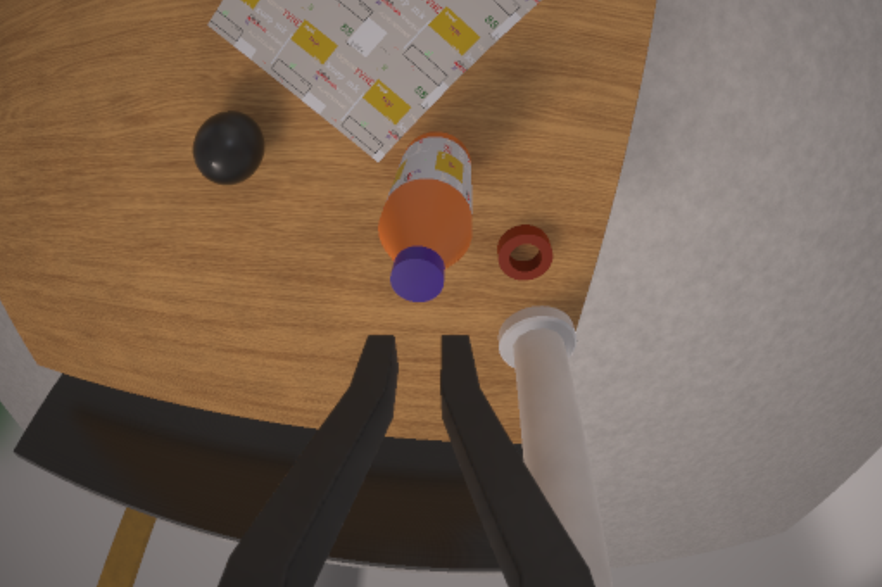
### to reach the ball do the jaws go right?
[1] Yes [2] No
[2]

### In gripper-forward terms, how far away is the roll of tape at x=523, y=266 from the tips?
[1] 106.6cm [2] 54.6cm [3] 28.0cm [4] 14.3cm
[3]

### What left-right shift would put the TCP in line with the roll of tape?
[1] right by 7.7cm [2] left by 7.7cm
[1]

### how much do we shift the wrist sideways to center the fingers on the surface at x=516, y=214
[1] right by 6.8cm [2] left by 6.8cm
[1]

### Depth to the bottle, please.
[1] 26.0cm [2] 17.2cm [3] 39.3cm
[1]

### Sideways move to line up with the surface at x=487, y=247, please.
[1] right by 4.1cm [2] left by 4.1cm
[1]

